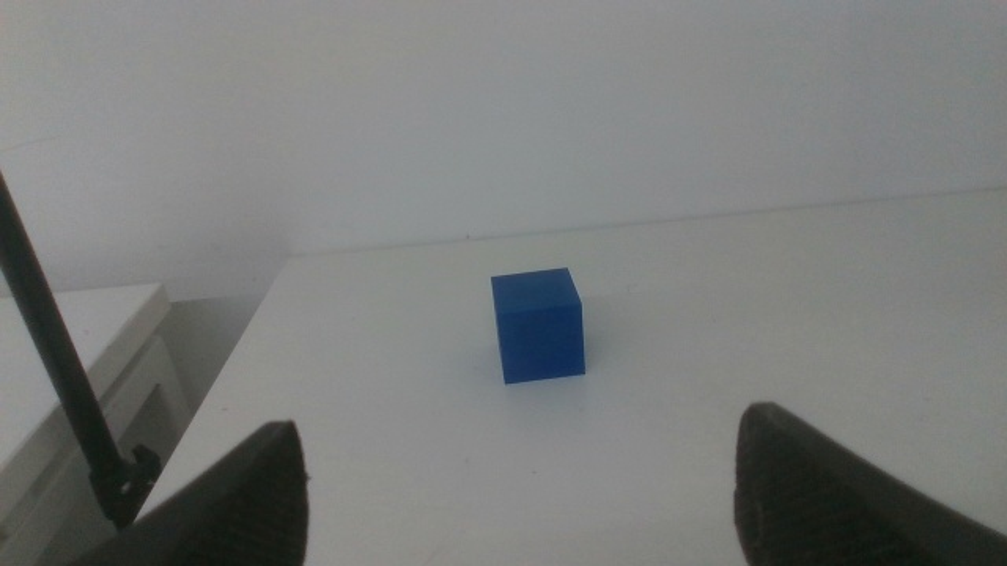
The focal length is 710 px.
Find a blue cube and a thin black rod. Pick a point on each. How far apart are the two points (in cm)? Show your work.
Blue cube: pixel (538, 326), depth ≈ 41.9 cm
Thin black rod: pixel (57, 354), depth ≈ 40.8 cm
Offset in the image plane ≈ 27.5 cm
Depth offset = 41.9 − 40.8 = 1.1 cm
Straight-line distance = √(offset in the image plane² + depth offset²) = √(27.5² + 1.1²) = 27.5 cm
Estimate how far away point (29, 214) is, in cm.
62.0
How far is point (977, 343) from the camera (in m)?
0.430
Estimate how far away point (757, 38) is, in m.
0.576
